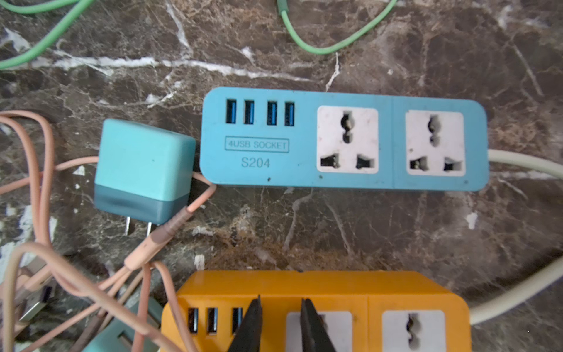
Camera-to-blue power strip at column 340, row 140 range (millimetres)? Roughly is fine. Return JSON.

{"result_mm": 107}

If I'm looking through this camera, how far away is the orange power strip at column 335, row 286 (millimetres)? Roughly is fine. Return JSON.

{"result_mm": 110}

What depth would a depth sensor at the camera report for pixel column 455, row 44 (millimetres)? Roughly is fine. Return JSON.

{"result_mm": 148}

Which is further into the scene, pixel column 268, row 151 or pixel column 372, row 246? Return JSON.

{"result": "pixel column 372, row 246"}

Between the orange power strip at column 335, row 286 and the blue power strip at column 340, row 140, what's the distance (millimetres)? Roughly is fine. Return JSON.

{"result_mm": 75}

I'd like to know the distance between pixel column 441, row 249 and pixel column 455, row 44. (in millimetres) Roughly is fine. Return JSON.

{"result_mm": 142}

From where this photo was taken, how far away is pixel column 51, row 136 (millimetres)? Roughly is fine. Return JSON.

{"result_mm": 123}

